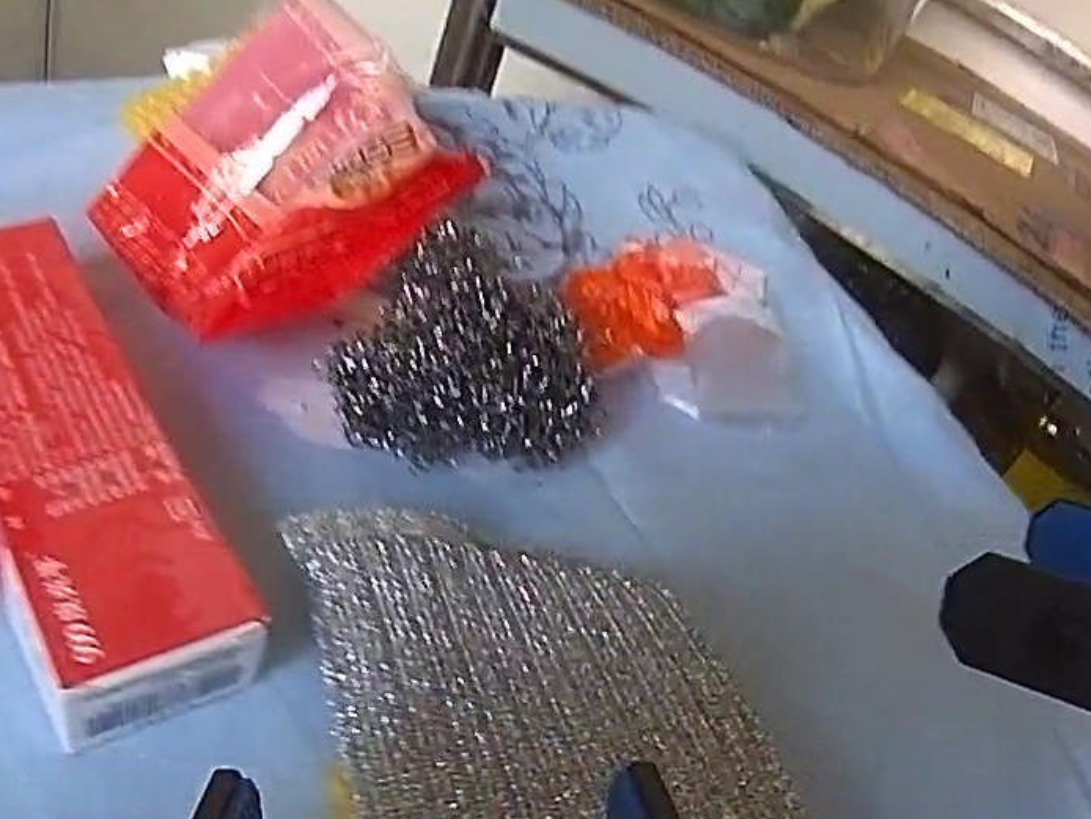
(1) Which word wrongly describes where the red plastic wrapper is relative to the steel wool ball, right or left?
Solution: right
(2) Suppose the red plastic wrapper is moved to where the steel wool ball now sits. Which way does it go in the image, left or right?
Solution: right
